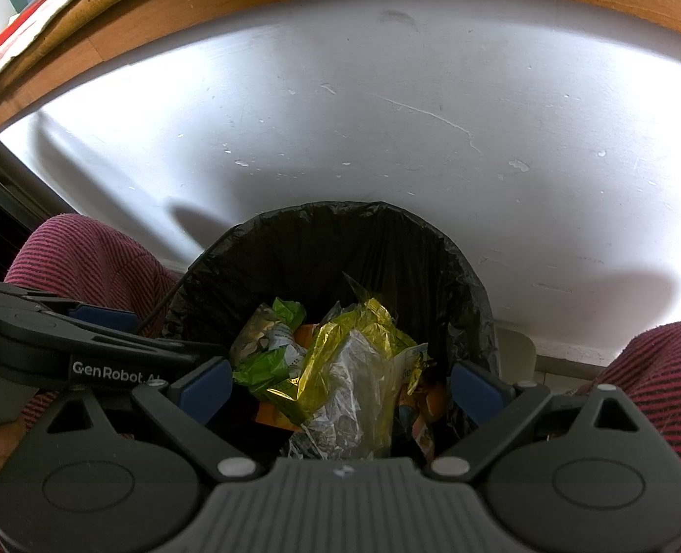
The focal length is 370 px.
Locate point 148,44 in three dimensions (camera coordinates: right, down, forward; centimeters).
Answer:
(-15.4, -18.4, 21.9)

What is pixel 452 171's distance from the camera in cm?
26.1

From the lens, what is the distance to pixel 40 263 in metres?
0.238

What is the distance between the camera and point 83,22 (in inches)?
6.43

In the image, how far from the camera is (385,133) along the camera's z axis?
0.823ft

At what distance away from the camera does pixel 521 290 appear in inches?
14.45

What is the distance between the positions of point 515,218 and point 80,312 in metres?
0.332

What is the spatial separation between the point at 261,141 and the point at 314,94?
0.083m

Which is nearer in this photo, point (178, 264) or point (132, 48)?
point (132, 48)

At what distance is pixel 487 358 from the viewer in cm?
23.1

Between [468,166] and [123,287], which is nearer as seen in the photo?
[468,166]

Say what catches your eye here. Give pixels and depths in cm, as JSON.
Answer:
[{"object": "black-lined bin", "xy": [300, 236], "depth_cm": 34.7}]

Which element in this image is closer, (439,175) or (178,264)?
(439,175)

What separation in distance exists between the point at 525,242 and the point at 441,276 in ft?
0.292

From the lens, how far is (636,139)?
16.2cm

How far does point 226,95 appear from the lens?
0.260m

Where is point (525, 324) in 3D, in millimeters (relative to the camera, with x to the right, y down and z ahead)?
(240, 62, 430)

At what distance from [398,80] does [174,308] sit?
25.8 centimetres
